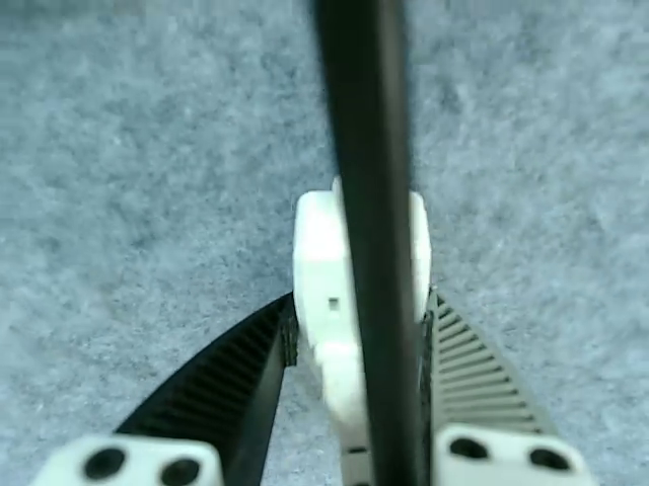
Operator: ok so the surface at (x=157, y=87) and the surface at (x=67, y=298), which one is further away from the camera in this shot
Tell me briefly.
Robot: The surface at (x=67, y=298) is farther.
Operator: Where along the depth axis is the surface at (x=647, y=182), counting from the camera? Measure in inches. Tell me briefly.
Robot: 4.0 inches from the camera.
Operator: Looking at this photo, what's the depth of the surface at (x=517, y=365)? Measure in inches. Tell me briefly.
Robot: Close to 5.6 inches.
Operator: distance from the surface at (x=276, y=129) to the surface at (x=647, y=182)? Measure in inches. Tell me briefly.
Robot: Best guess: 3.3 inches.
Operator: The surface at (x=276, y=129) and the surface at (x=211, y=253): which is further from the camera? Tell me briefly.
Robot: Farther: the surface at (x=211, y=253)
